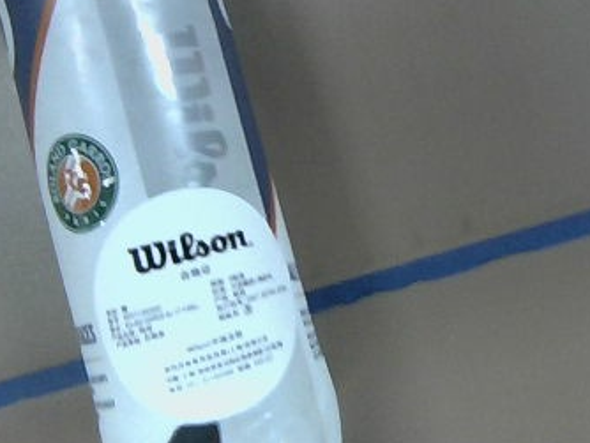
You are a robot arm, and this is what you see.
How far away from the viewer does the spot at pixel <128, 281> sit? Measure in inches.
About 10in.

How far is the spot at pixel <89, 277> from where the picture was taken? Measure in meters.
About 0.26m.

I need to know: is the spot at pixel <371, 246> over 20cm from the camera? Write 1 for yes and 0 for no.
1

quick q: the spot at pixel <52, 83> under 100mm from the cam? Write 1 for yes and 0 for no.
0

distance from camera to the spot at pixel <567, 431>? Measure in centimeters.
About 31cm.

